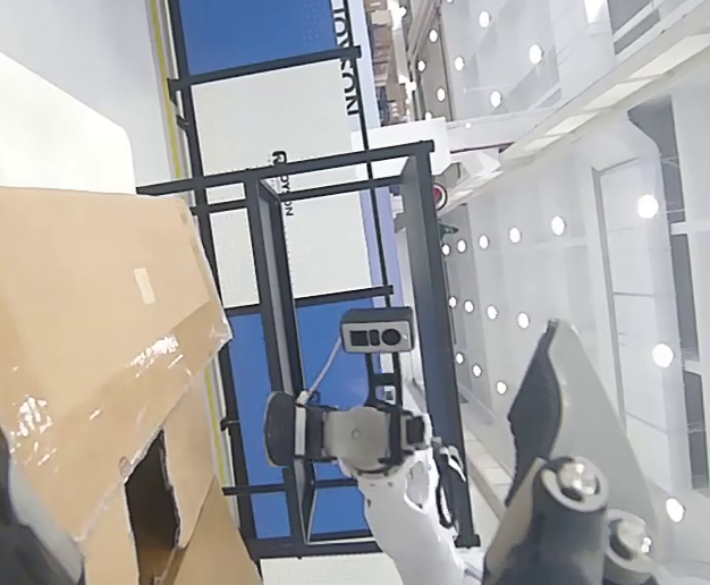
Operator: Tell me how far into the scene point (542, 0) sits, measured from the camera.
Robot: Close to 17.6 feet.
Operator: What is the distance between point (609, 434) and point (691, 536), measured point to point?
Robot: approx 19.6 feet
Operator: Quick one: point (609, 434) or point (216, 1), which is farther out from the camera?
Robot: Point (216, 1) is deeper.
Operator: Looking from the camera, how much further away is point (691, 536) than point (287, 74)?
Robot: Point (691, 536) sits 6.0 feet further back.
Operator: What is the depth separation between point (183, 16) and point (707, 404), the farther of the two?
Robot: Point (707, 404) is 6.3 feet farther back.
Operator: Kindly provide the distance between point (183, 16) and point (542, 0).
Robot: 12.5 feet
